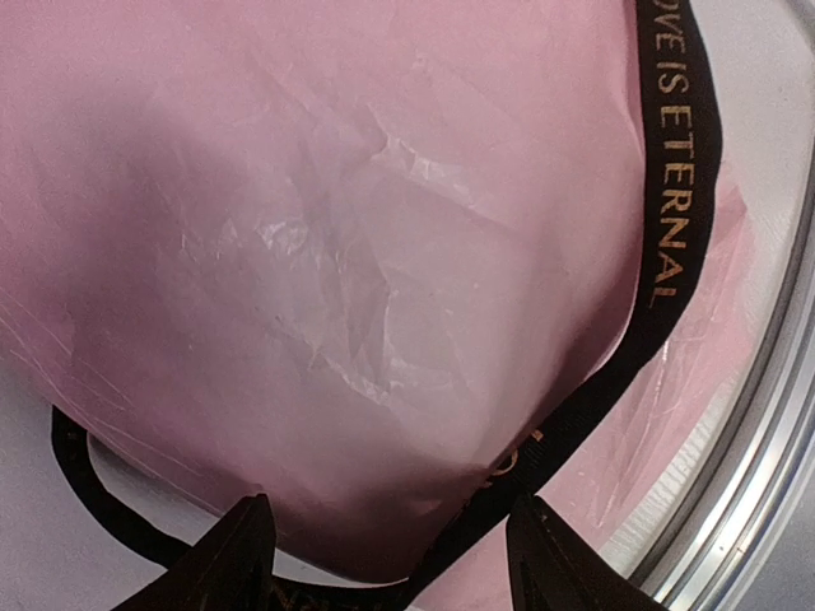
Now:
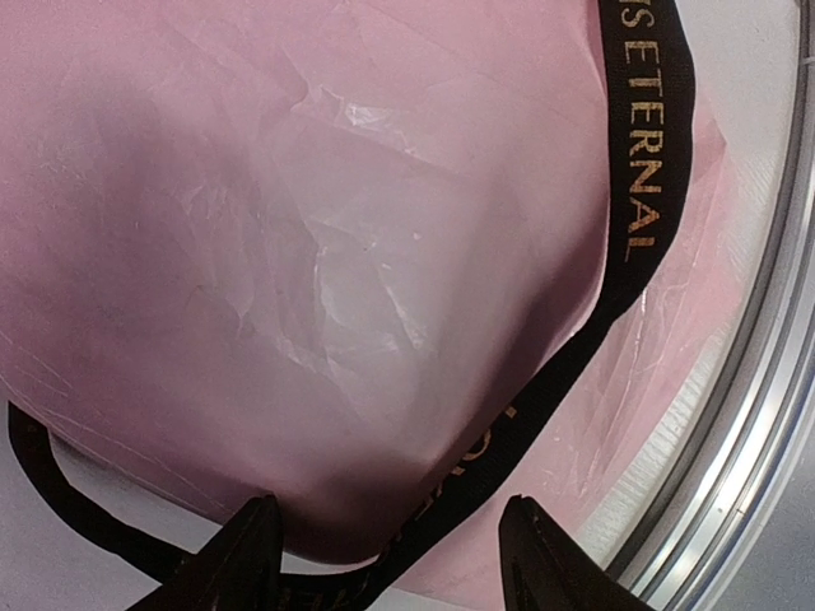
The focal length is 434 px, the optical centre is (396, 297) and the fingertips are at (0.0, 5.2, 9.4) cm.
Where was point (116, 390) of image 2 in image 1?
[179, 409]
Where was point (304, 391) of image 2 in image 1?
[366, 420]
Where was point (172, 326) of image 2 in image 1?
[245, 353]
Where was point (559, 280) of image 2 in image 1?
[592, 329]
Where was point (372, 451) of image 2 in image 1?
[419, 477]
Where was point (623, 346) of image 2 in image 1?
[645, 392]
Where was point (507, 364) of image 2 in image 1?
[544, 403]
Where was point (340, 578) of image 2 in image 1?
[373, 594]
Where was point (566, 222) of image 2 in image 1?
[601, 276]
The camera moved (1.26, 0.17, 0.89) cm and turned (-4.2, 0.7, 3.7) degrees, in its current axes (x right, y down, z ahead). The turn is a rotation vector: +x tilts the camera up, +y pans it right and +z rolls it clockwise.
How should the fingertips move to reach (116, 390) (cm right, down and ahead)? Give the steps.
In image 1: (179, 409)
Lens distortion: too large to triangulate
Estimated depth ≈ 7.9 cm
Right of the camera ≈ -6.1 cm
Down from the camera ≈ 2.0 cm
From the fingertips = (right, down, depth) − fingertips = (-6.1, 2.0, 7.9) − (0.0, 5.2, 9.4) = (-6.1, -3.2, -1.5) cm
Between the fingers? no
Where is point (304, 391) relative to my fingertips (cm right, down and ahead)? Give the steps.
In image 1: (366, 420)
Lens distortion: small
Without the rotation = (366, 420) rotated by (4.2, -0.7, -3.7) degrees = (368, 388)
Shift in x = 368 − 304 = 64 px
Pixels from centre = 368 − 396 = -28 px
Depth = (focal length × move right − pixels from centre × move ahead) / shift = (434 × 1.26 − (-28) × 0.89) / 64 = (546.84 − (-24.92)) / 64 = 571.76 / 64 = 8.9 cm
Right of the camera = (x − centre x) × depth / focal length = (304 − 396) × 8.9 / 434 = -1.9 cm
Down from the camera = (y − centre y) × depth / focal length = (391 − 297) × 8.9 / 434 = 1.9 cm
From the fingertips = (right, down, depth) − fingertips = (-1.9, 1.9, 8.9) − (0.0, 5.2, 9.4) = (-1.9, -3.3, -0.5) cm
Between the fingers? no
